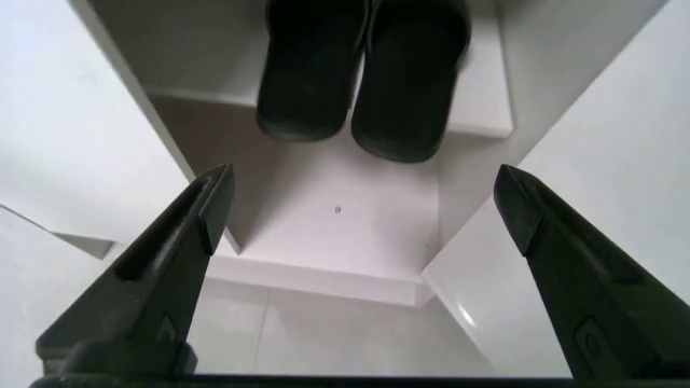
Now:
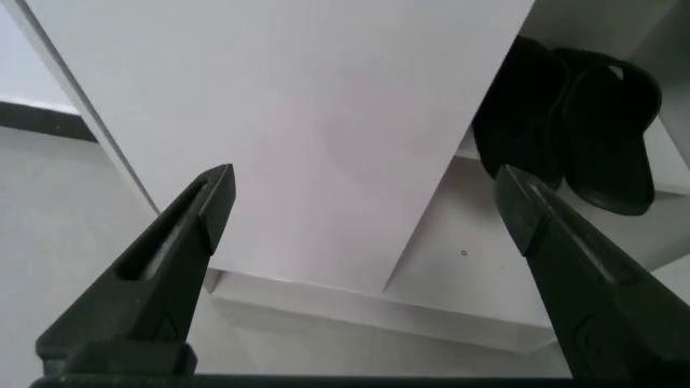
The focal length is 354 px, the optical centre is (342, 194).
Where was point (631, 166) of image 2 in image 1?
[425, 105]
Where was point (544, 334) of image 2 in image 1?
[427, 291]
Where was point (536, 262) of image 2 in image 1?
on the gripper
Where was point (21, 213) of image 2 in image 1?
out of view
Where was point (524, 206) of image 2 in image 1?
on the gripper
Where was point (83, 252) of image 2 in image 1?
out of view
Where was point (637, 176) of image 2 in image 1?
[430, 116]
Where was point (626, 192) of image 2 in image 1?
[411, 136]
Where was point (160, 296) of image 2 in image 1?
on the gripper
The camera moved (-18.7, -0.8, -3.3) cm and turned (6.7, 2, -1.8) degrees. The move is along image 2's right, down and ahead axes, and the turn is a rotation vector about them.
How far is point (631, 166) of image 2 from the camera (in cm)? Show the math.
In image 1: (425, 105)
Lens distortion: small
With the camera's turn undone = (425, 105) rotated by (-6.7, -2, 1.8) degrees = (412, 151)
Shift in x = 412 - 631 = -219 px
Pixels from centre = 412 - 342 = 70 px
Depth = (focal length * move right - pixels from centre * move ahead) / shift = (354 * (-18.7) - 70 * (-3.3)) / (-219) = (-6619.8 - (-231)) / (-219) = -6388.8 / (-219) = 29.2 cm
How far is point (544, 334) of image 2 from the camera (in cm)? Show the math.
In image 1: (427, 291)
Lens distortion: small
With the camera's turn undone = (427, 291) rotated by (-6.7, -2, 1.8) degrees = (413, 339)
Shift in x = 413 - 544 = -131 px
Pixels from centre = 413 - 342 = 71 px
Depth = (focal length * move right - pixels from centre * move ahead) / shift = (354 * (-18.7) - 71 * (-3.3)) / (-131) = (-6619.8 - (-234.3)) / (-131) = -6385.5 / (-131) = 48.7 cm
